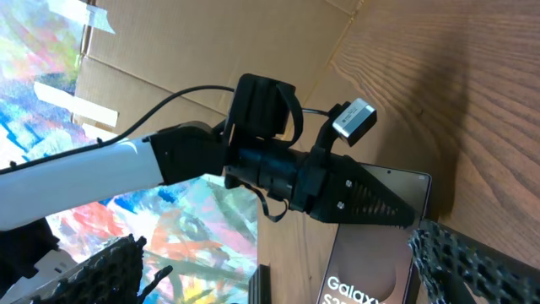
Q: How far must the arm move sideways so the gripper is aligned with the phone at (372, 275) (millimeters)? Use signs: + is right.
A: +97
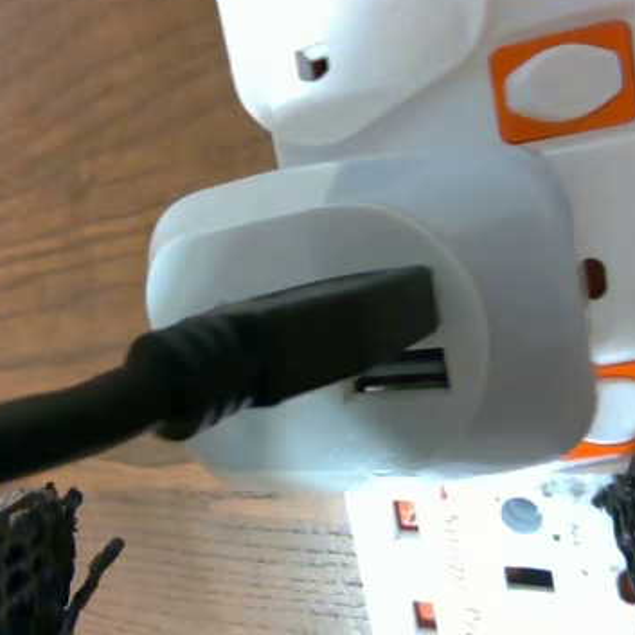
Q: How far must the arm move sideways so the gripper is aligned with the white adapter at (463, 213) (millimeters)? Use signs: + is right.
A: +17
